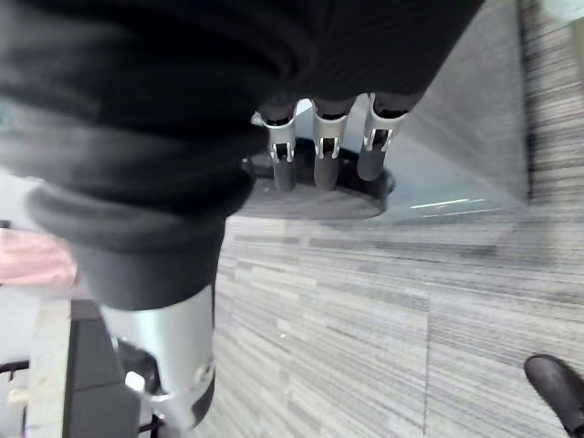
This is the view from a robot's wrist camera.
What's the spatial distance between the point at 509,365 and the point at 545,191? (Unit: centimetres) About 28.8 cm.
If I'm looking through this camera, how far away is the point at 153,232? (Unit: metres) About 0.061 m.
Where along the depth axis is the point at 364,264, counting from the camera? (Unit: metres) About 0.727 m.
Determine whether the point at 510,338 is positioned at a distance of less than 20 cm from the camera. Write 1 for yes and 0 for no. 0
